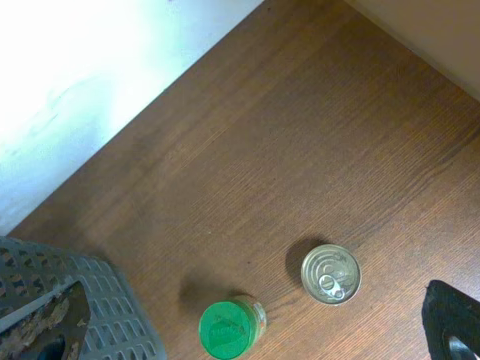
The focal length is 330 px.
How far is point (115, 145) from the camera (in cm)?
58.7
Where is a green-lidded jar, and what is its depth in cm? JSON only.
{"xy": [233, 324], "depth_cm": 37.9}
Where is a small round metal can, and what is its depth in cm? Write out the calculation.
Position in the image: (331, 270)
Edges: (309, 252), (352, 295)
Size in pixels = √((352 - 309)² + (295 - 252)²) = 61 px
True size ≈ 7.4 cm
Depth = focal length · true size / size in pixels = 330 · 7.4 / 61 = 40.0 cm
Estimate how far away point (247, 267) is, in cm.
47.5
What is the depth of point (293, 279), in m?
0.456
